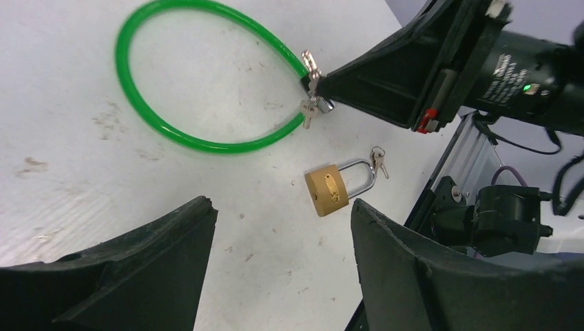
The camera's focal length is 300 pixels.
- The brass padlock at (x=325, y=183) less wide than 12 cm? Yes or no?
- Yes.
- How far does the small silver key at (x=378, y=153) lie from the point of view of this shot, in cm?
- About 45.4 cm.
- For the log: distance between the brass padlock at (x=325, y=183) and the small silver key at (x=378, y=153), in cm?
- About 12.8 cm.
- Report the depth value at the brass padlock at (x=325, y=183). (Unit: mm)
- About 373 mm.
